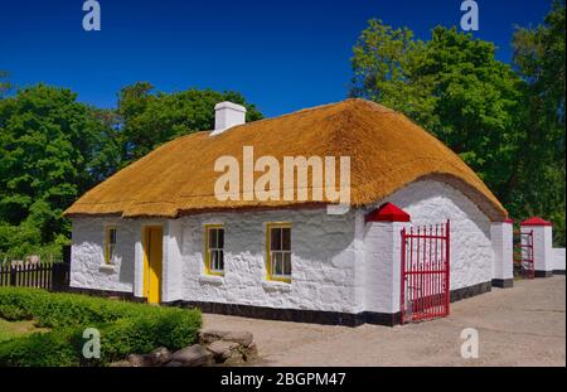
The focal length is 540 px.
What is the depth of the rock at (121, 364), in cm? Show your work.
Endpoints: (108, 365), (132, 364)
Actual size ≈ 36.9 cm
Size in pixels = √((132 − 108)² + (365 − 364)²) = 24 px
Depth = focal length × actual size / size in pixels = 540 × 36.9 / 24 = 830.2 cm
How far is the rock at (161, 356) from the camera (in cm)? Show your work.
Endpoints: (149, 355), (171, 355)
Actual size ≈ 33.7 cm
Size in pixels = 171 − 149 = 22 px
Depth = focal length × actual size / size in pixels = 540 × 33.7 / 22 = 827.2 cm
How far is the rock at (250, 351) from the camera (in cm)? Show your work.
Endpoints: (251, 343), (251, 362)
Actual size ≈ 31.0 cm
Size in pixels = 362 − 343 = 19 px
Depth = focal length × actual size / size in pixels = 540 × 31.0 / 19 = 881.1 cm
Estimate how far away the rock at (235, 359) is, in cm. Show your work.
Endpoints: (223, 362), (245, 362)
Actual size ≈ 35.2 cm
Size in pixels = 245 − 223 = 22 px
Depth = focal length × actual size / size in pixels = 540 × 35.2 / 22 = 864.0 cm
